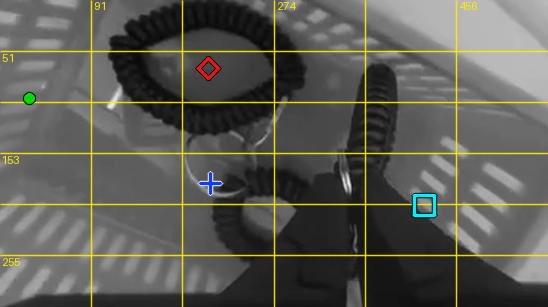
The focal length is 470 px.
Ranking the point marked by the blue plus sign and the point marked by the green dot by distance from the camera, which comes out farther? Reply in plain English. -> Farther: the point marked by the blue plus sign
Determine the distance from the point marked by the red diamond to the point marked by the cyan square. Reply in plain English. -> Straight line: 88 mm.
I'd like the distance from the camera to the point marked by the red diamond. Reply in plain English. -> I'd estimate 157 mm.
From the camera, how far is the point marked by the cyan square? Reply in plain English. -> 162 mm from the camera.
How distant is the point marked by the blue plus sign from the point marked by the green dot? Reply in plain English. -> ~64 mm
